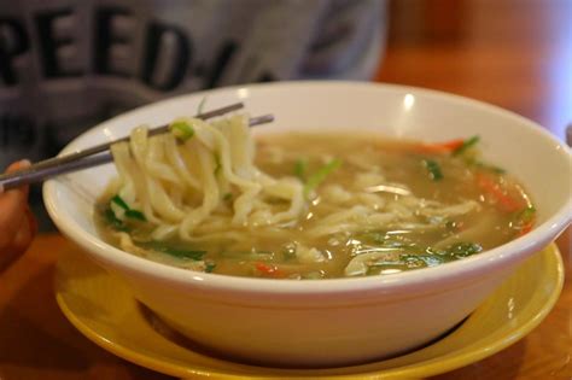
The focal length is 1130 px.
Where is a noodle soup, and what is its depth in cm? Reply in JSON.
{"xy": [309, 202], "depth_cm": 46.8}
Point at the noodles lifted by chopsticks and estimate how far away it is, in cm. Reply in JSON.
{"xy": [202, 180], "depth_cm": 46.2}
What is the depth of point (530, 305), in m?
0.393
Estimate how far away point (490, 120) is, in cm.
49.5
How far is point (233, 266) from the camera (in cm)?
40.5
